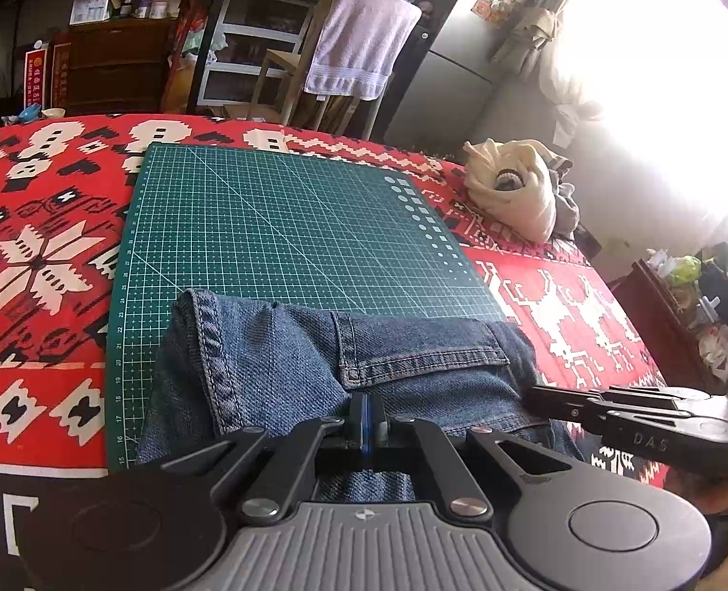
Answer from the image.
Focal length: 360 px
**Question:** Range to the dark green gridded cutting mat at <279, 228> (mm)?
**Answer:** Around 262mm.

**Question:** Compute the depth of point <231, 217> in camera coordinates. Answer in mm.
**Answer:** Around 250mm.

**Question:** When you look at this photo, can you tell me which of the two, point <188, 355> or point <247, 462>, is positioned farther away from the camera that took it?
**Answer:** Point <188, 355>.

